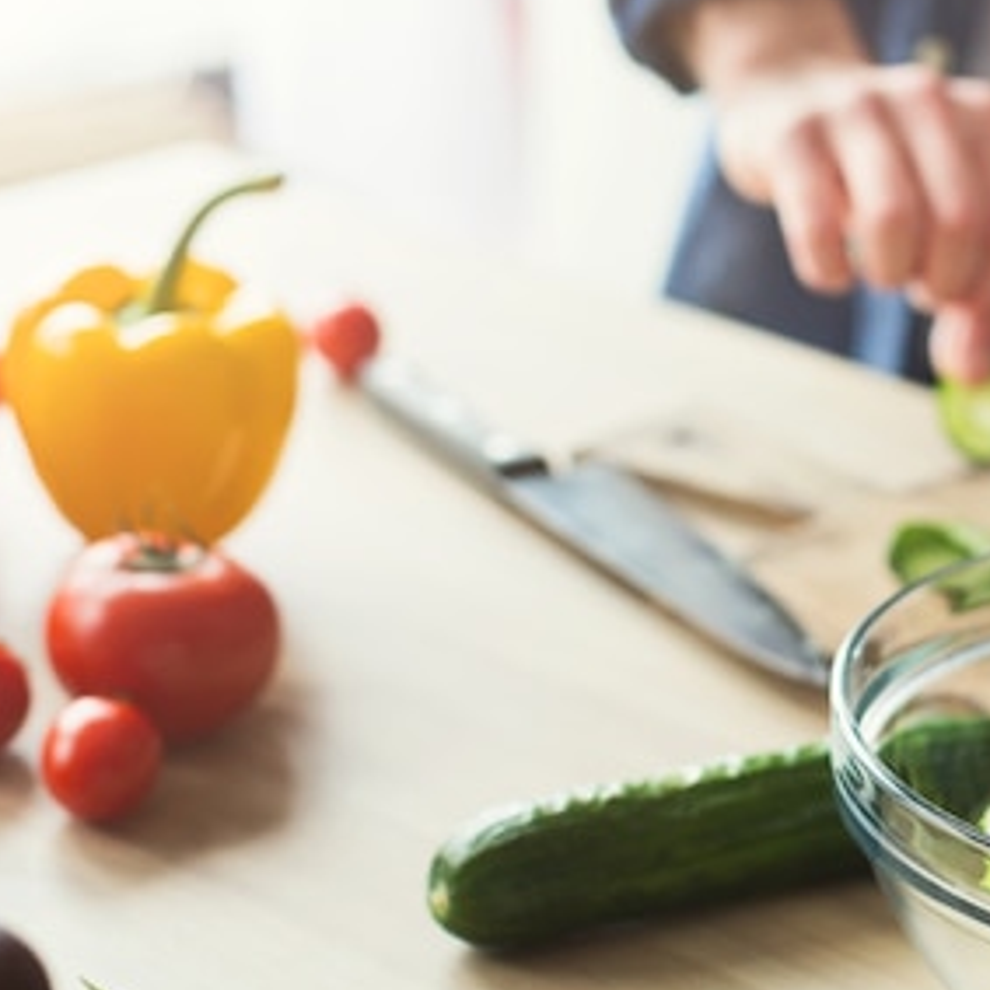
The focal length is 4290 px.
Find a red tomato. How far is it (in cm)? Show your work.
Pixel: (162, 631)
Edge pixels: (50, 599), (274, 666)
Apparent size = √((274 - 50)² + (666 - 599)²) = 234 px
Physical size ≈ 7.6 cm
Distance = focal length · physical size / apparent size = 4290 · 7.6 / 234 = 139.3 cm
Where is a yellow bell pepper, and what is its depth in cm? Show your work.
Pixel: (155, 393)
Edge pixels: (78, 529), (278, 176)
Apparent size = √((278 - 78)² + (529 - 176)²) = 406 px
Physical size ≈ 14.5 cm
Distance = focal length · physical size / apparent size = 4290 · 14.5 / 406 = 153.2 cm
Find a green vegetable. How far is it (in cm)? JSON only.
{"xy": [701, 830], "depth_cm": 129.5}
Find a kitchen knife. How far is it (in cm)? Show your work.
Pixel: (603, 522)
Edge pixels: (365, 369), (827, 666)
Apparent size = √((827 - 365)² + (666 - 369)²) = 549 px
Physical size ≈ 19.9 cm
Distance = focal length · physical size / apparent size = 4290 · 19.9 / 549 = 155.5 cm
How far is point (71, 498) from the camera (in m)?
1.535
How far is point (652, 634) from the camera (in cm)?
149.2
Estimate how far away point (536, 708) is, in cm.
143.3
